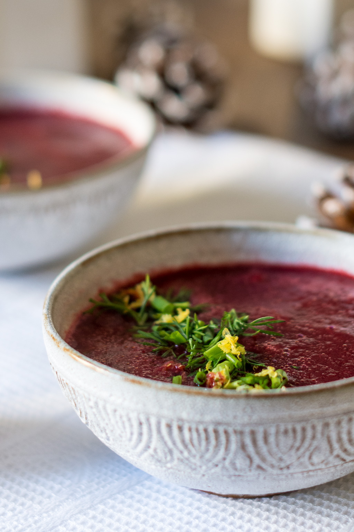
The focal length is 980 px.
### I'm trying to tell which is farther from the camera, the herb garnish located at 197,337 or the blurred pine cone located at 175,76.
The blurred pine cone is deeper.

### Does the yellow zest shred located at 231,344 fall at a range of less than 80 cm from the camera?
Yes.

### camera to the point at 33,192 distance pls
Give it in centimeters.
It's roughly 45 cm from the lens.

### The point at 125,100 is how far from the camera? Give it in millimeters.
It's roughly 596 mm from the lens.

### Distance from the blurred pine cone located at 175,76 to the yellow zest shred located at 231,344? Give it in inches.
The distance is about 16 in.

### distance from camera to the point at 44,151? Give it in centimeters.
Around 55 cm.

